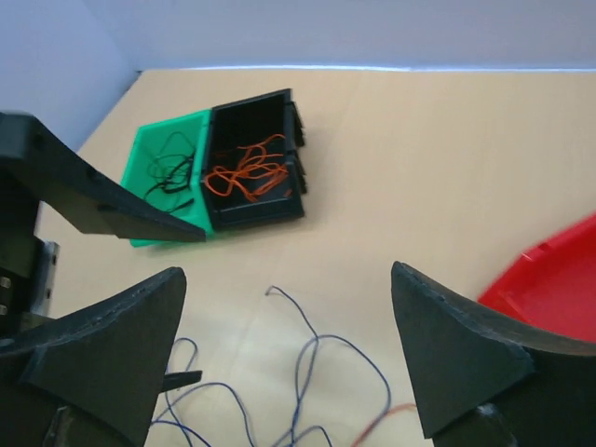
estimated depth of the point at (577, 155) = 41.4 cm
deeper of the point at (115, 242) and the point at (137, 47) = the point at (137, 47)
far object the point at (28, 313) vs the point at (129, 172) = the point at (129, 172)
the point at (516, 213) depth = 39.8 cm
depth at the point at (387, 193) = 45.7 cm
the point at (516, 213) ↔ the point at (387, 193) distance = 14.3 cm
